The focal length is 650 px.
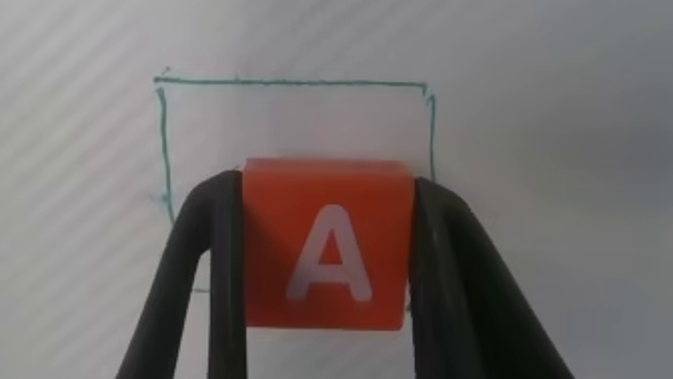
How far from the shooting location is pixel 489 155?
0.464ft

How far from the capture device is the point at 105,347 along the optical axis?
0.15m

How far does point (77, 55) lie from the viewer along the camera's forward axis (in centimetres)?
13.2

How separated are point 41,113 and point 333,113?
0.204ft

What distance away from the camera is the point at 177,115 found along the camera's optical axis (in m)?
0.14

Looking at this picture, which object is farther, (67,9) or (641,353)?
(641,353)

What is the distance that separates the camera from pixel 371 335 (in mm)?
149

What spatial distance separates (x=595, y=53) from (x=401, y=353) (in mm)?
76

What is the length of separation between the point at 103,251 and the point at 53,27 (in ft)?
0.16

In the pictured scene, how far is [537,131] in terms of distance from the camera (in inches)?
5.55

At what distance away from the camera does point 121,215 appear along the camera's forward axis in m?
0.14

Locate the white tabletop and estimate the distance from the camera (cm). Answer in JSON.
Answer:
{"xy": [599, 1], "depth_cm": 13.6}

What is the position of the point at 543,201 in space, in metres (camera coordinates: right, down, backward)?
(0.044, 0.003, -0.144)

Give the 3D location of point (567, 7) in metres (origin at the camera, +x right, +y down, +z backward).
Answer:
(0.045, -0.036, -0.136)

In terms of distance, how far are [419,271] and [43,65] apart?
87mm

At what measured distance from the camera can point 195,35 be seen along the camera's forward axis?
13.3cm
